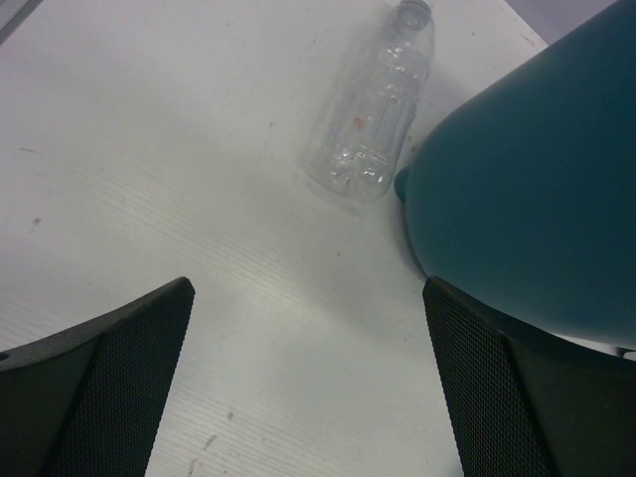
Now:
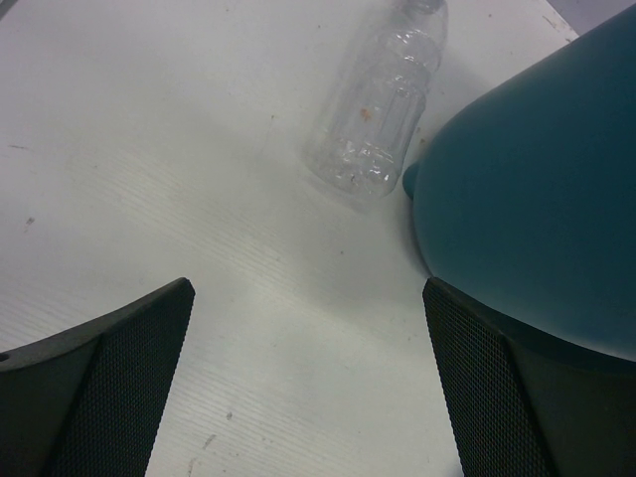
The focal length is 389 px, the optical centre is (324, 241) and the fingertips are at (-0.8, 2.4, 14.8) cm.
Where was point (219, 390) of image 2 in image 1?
[219, 389]
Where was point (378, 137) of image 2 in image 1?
[372, 142]
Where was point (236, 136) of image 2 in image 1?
[236, 142]
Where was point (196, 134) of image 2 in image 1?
[197, 140]
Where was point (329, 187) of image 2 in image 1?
[325, 191]
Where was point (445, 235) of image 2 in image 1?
[438, 232]
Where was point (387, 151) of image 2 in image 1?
[381, 154]
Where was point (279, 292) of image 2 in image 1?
[278, 293]
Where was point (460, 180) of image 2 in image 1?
[450, 179]
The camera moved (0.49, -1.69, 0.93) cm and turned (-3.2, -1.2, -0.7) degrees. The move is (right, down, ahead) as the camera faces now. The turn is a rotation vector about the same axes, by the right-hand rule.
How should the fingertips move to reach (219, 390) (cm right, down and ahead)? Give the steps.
In image 1: (219, 389)
Lens distortion: small
With the camera's turn undone = (219, 389) rotated by (3.2, 1.2, 0.7) degrees = (228, 363)
Disparity in y = 363 - 390 = -27 px
Pixels from centre = 363 - 241 = 122 px
Depth = (focal length * move down - pixels from centre * move ahead) / disparity = (389 * (-1.69) - 122 * 0.93) / (-27) = (-657.41 - 113.46) / (-27) = -770.87 / (-27) = 28.6 cm
Right of the camera = (x - centre x) * depth / focal length = (219 - 324) * 28.6 / 389 = -7.7 cm
Down from the camera = (y - centre y) * depth / focal length = (390 - 241) * 28.6 / 389 = 11.0 cm
Offset = (right, down, depth) - fingertips = (-7.7, 11.0, 28.6) - (-0.8, 2.4, 14.8) = (-6.9, 8.6, 13.8) cm
Would closing now pinch that exact spot? no
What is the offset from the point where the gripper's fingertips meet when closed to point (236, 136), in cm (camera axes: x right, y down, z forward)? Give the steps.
In image 1: (236, 142)
Lens distortion: small
With the camera's turn undone = (236, 142) rotated by (3.2, 1.2, 0.7) degrees = (245, 118)
Disparity in y = 118 - 136 = -18 px
Pixels from centre = 118 - 241 = -123 px
Depth = (focal length * move down - pixels from centre * move ahead) / disparity = (389 * (-1.69) - (-123) * 0.93) / (-18) = (-657.41 - (-114.39)) / (-18) = -543.02 / (-18) = 30.2 cm
Right of the camera = (x - centre x) * depth / focal length = (236 - 324) * 30.2 / 389 = -6.8 cm
Down from the camera = (y - centre y) * depth / focal length = (136 - 241) * 30.2 / 389 = -8.2 cm
Offset = (right, down, depth) - fingertips = (-6.8, -8.2, 30.2) - (-0.8, 2.4, 14.8) = (-6.0, -10.6, 15.4) cm
Would closing now pinch that exact spot? no
